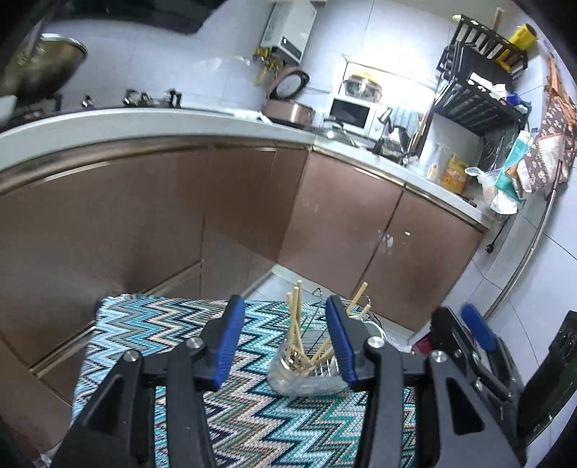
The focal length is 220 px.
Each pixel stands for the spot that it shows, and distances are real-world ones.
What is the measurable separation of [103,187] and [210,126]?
242 millimetres

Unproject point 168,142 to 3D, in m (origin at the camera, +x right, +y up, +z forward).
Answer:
(-0.208, 0.179, 0.327)

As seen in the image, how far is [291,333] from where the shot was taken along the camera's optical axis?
24.5cm

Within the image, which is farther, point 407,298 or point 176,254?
point 407,298

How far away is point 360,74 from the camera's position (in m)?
1.077

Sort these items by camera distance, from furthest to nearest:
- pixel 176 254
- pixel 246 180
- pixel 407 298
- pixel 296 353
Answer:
1. pixel 407 298
2. pixel 246 180
3. pixel 176 254
4. pixel 296 353

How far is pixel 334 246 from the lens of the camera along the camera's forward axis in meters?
1.043

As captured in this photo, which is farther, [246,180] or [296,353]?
[246,180]

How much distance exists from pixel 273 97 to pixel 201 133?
1093 mm

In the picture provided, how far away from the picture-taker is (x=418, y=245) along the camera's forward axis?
85.2cm

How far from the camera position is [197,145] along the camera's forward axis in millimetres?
392

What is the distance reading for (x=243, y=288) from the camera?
3.117 feet

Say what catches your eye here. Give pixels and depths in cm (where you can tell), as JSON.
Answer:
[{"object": "wire utensil rack", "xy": [317, 364]}, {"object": "white counter", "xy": [144, 122], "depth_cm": 25.6}, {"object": "zigzag-patterned cloth", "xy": [152, 335], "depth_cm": 30.5}]

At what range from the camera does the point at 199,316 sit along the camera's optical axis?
1.213 ft

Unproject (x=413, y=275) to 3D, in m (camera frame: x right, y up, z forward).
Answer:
(0.602, -0.155, 0.908)

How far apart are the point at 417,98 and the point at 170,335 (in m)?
1.736

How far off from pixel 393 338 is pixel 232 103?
1.602 metres

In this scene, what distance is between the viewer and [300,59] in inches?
44.00
